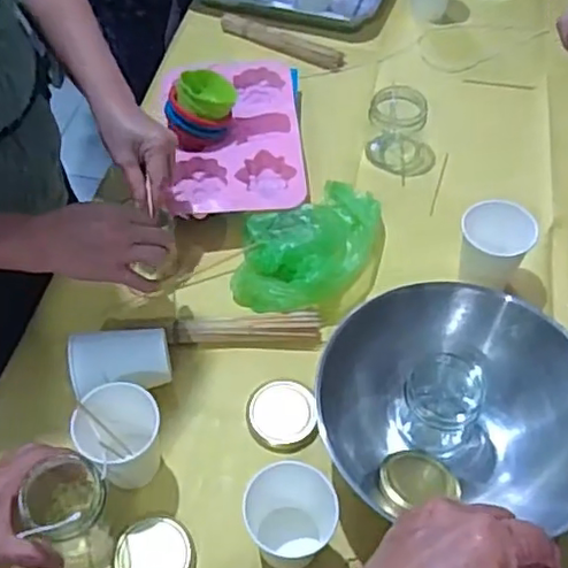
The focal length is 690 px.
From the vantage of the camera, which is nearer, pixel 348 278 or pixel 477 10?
pixel 348 278

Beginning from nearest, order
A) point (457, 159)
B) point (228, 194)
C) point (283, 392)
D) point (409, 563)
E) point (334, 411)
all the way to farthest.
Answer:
point (409, 563), point (334, 411), point (283, 392), point (228, 194), point (457, 159)

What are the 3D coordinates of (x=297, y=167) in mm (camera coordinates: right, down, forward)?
(15, -133, 790)

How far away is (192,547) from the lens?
60.6cm

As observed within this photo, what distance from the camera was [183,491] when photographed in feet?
2.087

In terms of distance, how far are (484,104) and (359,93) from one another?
16.5 cm

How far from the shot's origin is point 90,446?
574 millimetres

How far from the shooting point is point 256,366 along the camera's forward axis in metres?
0.705

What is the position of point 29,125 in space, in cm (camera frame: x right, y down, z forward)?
(-26.1, -16.2, 70.1)

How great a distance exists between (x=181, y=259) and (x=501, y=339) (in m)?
0.359

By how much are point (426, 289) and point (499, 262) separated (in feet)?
0.533

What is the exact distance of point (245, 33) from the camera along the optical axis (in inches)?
39.33

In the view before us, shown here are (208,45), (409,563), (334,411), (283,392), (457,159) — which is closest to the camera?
(409,563)

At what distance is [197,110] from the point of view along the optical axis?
0.773 metres

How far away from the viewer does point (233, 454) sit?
0.650m

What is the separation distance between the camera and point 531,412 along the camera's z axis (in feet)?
2.096

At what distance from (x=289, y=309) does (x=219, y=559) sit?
252 mm

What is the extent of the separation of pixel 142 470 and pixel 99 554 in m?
0.080

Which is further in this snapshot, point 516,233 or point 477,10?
point 477,10

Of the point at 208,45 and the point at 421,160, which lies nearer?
the point at 421,160

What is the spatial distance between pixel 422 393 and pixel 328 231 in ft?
0.716

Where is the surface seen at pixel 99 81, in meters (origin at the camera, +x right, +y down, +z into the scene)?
(-0.190, -0.209, 0.705)

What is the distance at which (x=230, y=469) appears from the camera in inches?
25.29
